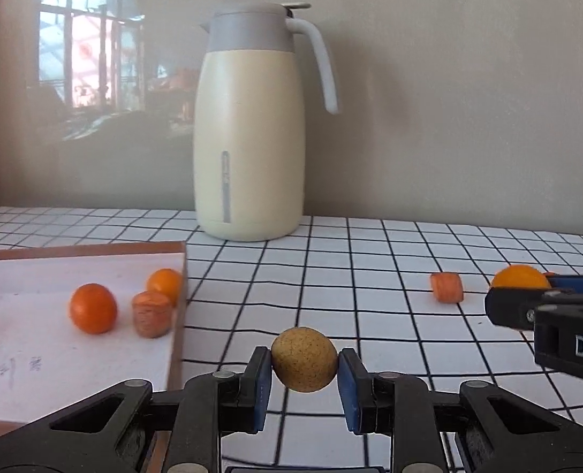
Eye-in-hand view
Prompt: Could you estimate how far the spot at (72,216) is from the camera, in meters? A rough figure will do. Just the number.
Response: 0.55

Prompt: If I'm looking through this camera, how far away is the shallow box at pixel (32,331), in meters? A rough figure will do. Just the number.
Response: 0.27

Prompt: How far does the tabletop at pixel (359,266) lie from the point of view of this shot, in meters? A rough figure will do. Just the number.
Response: 0.41

